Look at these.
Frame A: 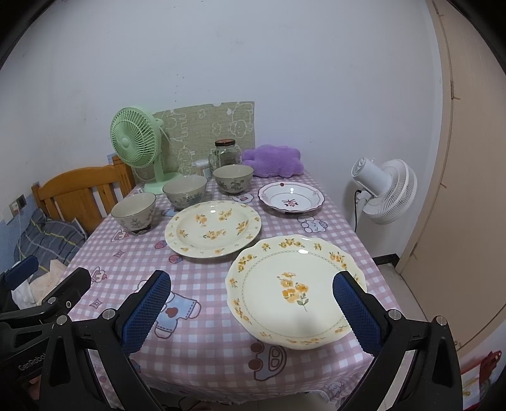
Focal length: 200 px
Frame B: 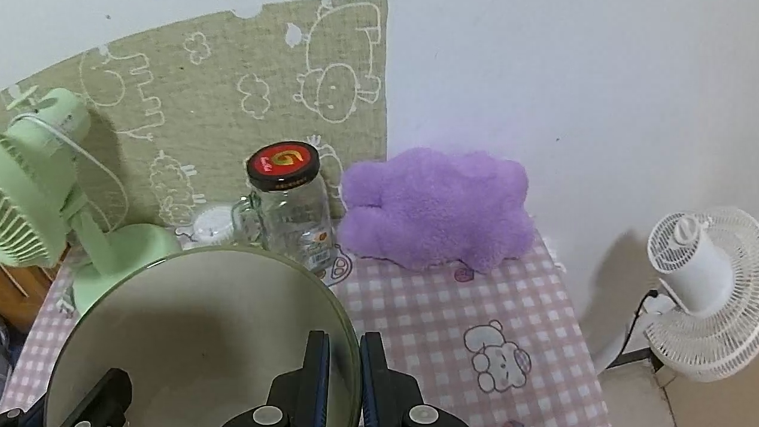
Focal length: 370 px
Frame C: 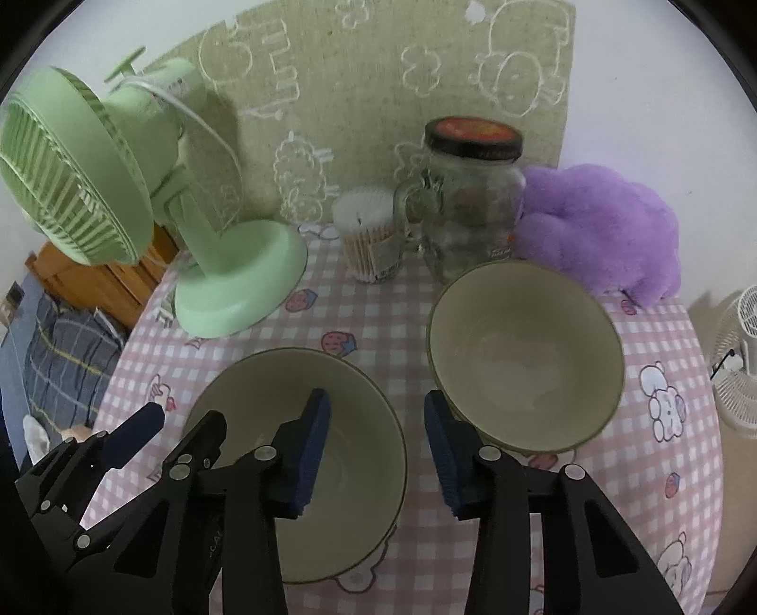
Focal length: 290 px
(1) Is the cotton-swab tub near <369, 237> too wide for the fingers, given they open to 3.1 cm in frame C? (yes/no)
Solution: yes
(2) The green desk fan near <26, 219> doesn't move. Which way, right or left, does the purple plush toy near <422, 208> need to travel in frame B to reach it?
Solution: left
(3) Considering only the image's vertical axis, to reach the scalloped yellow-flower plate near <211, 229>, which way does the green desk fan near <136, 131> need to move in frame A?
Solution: down
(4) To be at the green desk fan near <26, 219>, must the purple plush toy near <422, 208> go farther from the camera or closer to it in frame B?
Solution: closer
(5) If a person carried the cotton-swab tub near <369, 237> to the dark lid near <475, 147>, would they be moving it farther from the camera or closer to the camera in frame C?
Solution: closer
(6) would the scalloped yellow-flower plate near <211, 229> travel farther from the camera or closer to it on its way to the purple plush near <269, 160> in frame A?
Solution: farther
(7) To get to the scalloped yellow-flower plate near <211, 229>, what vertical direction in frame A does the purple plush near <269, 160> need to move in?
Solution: down
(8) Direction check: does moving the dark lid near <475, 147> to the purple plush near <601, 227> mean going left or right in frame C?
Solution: right
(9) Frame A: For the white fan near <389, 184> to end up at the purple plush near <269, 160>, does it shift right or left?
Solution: left
